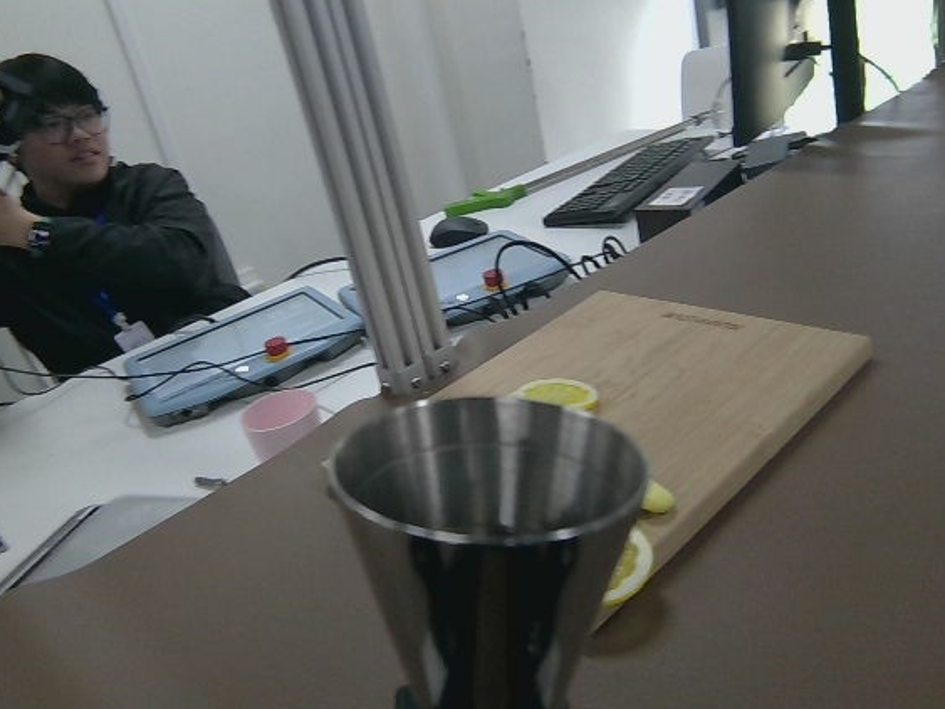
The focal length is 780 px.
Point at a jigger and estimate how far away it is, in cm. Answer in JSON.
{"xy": [492, 508], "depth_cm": 13.1}
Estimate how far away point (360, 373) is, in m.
0.965
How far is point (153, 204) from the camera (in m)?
1.371
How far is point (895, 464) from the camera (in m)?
0.452
